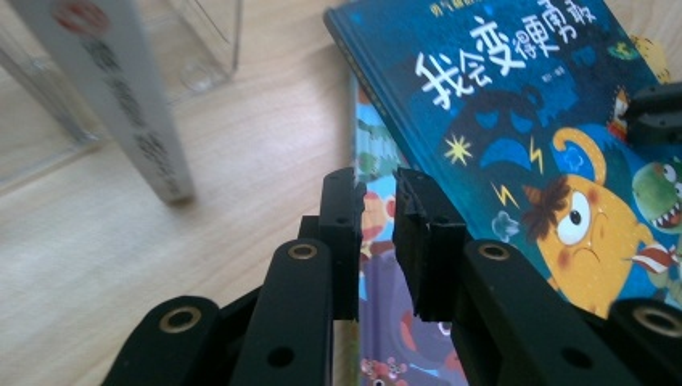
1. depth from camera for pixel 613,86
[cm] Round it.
24
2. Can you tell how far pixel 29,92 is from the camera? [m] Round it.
0.16
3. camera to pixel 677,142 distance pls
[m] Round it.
0.22
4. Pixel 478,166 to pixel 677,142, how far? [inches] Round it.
6
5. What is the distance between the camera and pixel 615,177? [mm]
218
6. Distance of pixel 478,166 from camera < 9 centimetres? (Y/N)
N
